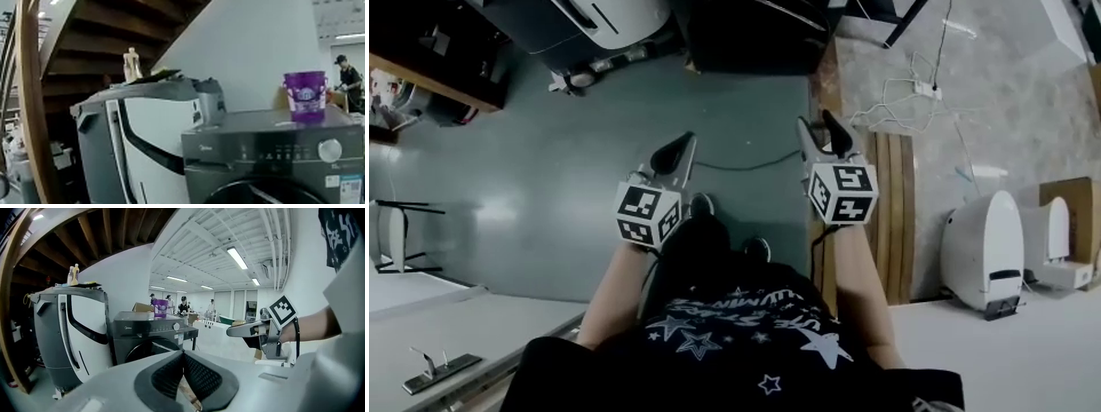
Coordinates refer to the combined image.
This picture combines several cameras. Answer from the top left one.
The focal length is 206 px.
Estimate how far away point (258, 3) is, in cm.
187.7
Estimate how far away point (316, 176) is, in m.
0.540
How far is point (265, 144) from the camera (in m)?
0.592
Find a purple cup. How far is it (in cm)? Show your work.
Pixel: (306, 93)
Edge pixels: (288, 97), (324, 97)
Apparent span = 324 - 288 = 36 px
Real span: about 13.1 cm
Distance = focal length * real span / apparent span = 206 * 13.1 / 36 = 75.0 cm
